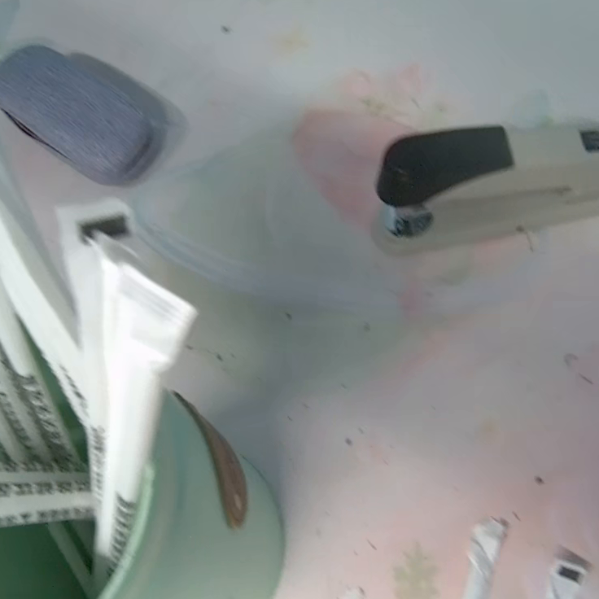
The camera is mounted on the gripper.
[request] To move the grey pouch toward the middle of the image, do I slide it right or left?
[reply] Right
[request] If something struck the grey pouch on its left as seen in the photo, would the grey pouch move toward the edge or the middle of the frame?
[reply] The middle
